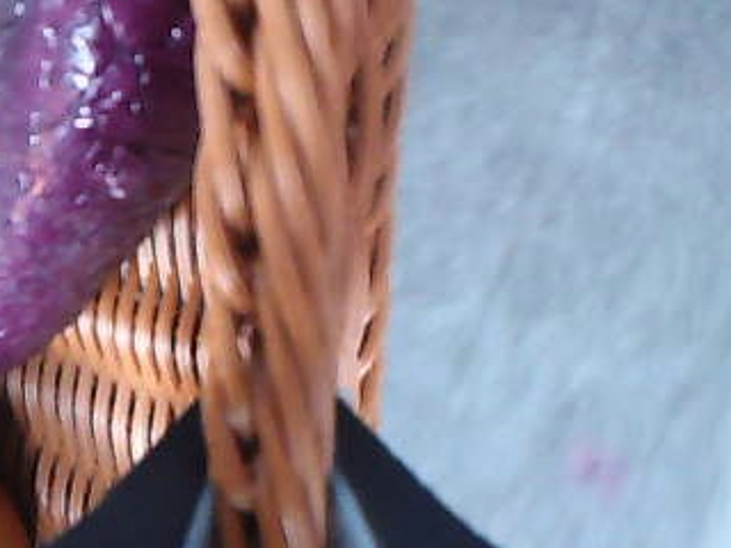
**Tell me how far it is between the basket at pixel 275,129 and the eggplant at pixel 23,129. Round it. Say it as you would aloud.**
five centimetres

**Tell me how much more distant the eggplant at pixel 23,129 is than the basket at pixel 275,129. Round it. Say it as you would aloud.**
three centimetres

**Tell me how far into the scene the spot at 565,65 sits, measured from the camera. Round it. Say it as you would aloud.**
eighteen centimetres

